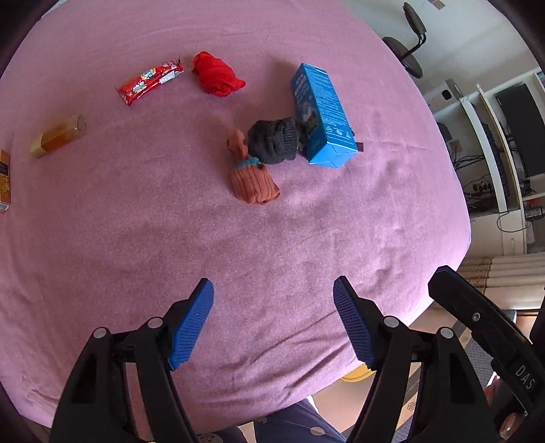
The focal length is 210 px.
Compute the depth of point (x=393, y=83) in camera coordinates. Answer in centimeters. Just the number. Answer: 39.2
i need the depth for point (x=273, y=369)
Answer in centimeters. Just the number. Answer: 22.1
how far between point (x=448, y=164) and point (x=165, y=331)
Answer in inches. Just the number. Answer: 27.5
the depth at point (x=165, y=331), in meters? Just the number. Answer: 0.069
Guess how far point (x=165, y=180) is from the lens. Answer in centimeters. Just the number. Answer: 22.0
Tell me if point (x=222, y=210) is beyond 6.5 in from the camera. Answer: yes
